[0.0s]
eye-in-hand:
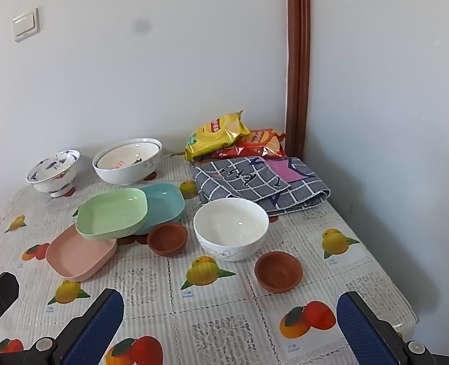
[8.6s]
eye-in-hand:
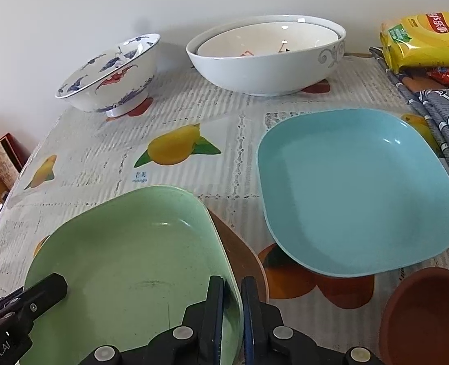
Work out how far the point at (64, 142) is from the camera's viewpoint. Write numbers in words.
three hundred sixty millimetres
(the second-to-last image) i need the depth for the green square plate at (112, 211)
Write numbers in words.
four hundred seventy-three millimetres
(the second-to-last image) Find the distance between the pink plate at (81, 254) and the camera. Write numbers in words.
four hundred eight millimetres
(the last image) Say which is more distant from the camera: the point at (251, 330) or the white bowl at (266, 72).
the white bowl at (266, 72)
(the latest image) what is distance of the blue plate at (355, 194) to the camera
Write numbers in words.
one hundred seventy millimetres
